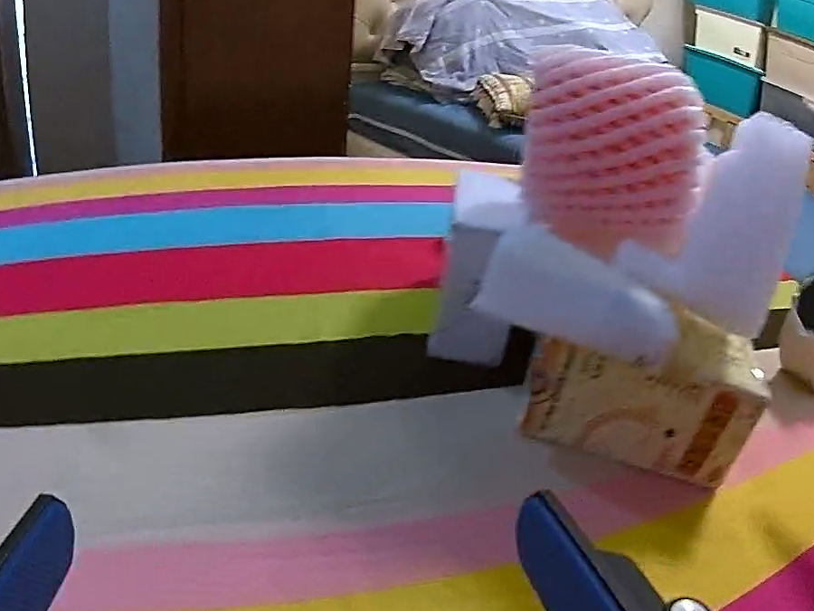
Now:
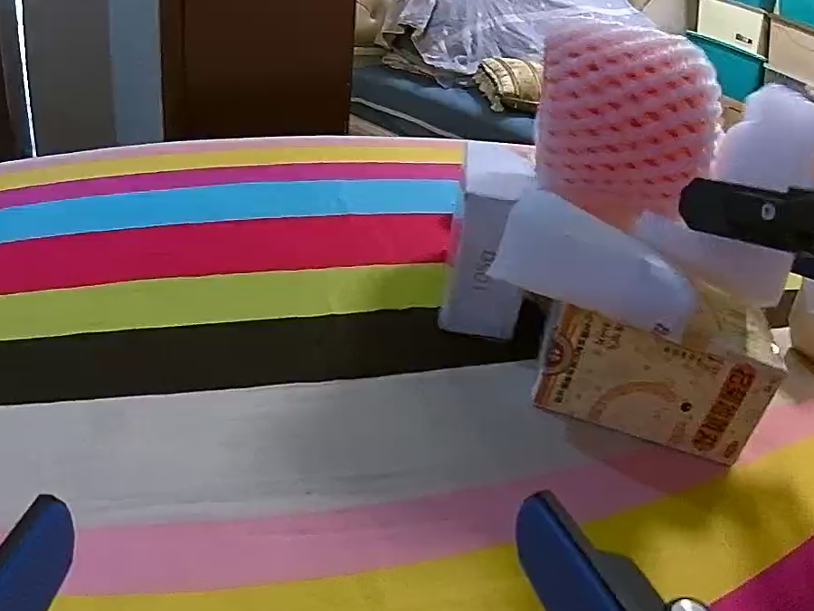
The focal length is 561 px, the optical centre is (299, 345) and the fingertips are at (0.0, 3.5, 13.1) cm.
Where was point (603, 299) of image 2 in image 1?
[585, 331]
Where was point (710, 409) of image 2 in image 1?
[693, 436]
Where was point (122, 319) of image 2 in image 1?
[116, 343]
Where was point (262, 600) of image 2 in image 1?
out of view
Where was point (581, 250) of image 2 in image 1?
[564, 283]
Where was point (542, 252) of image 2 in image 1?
[525, 286]
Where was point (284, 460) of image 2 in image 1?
[273, 485]
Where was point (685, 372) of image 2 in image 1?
[668, 400]
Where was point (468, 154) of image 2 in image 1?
[458, 180]
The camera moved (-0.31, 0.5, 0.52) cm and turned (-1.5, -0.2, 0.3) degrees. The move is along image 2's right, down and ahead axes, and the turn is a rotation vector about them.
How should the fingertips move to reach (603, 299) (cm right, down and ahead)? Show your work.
Same point in image 1: (585, 331)
Lens distortion: too large to triangulate
Depth by eye ≈ 16.6 cm
Right of the camera ≈ 10.1 cm
Down from the camera ≈ -1.6 cm
From the fingertips = (right, down, depth) - fingertips = (10.1, -1.6, 16.6) - (0.0, 3.5, 13.1) = (10.1, -5.1, 3.5) cm
Is that point where the fingertips would close? no
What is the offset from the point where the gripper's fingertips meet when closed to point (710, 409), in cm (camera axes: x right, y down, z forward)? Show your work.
Same point in image 1: (693, 436)
Lens distortion: too large to triangulate
Depth by eye ≈ 17.2 cm
Right of the camera ≈ 15.9 cm
Down from the camera ≈ 2.5 cm
From the fingertips = (right, down, depth) - fingertips = (15.9, 2.5, 17.2) - (0.0, 3.5, 13.1) = (15.9, -1.0, 4.1) cm
Is that point where the fingertips would close? no
